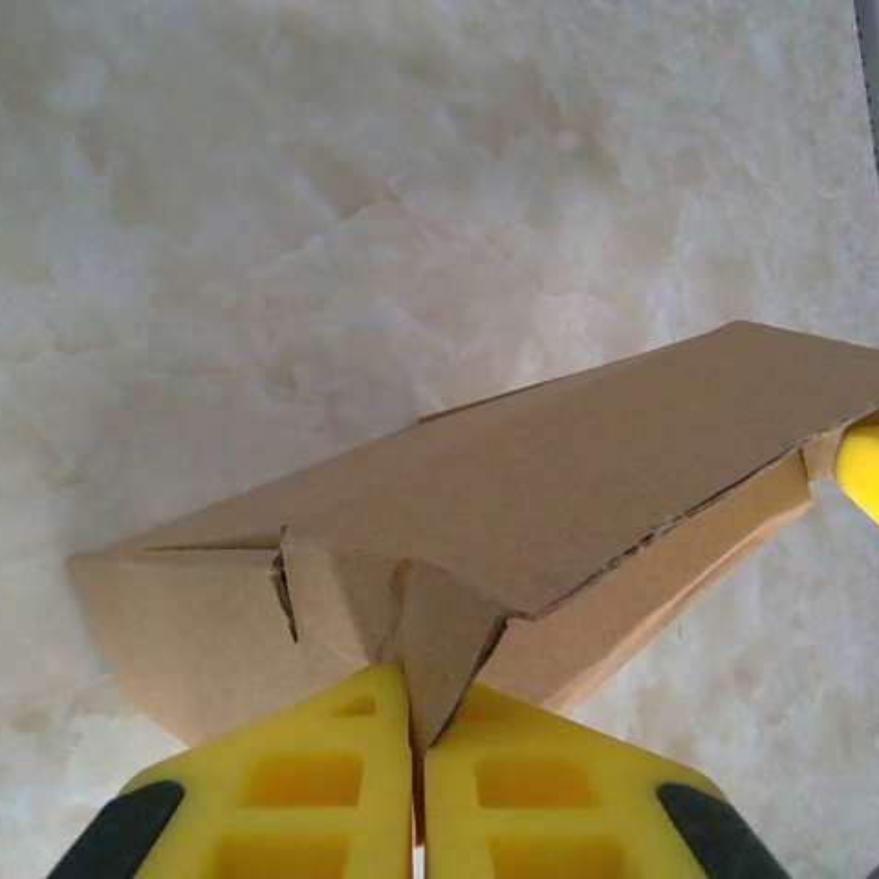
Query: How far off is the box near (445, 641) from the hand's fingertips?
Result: 1.6 cm
